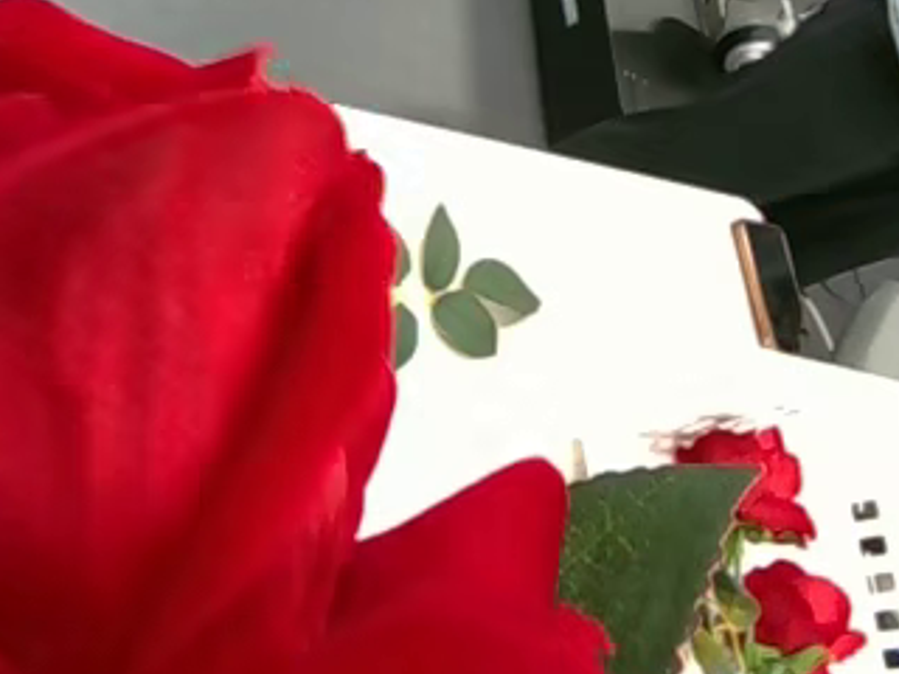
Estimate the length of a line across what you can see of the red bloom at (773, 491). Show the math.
Physical size ≈ 9.2 cm
Endpoints: (713, 431), (814, 532)
Apparent size = sqrt((814 - 713)^2 + (532 - 431)^2) = 143 px
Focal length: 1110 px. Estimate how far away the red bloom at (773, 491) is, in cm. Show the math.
Depth = focal length * physical size / apparent size = 1110 * 9.2 / 143 = 71.4 cm
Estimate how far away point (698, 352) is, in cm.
65.2
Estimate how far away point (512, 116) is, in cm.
211.5
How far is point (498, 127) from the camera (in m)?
2.070
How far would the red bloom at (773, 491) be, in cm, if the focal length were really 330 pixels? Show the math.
Depth = focal length * physical size / apparent size = 330 * 9.2 / 143 = 21.2 cm
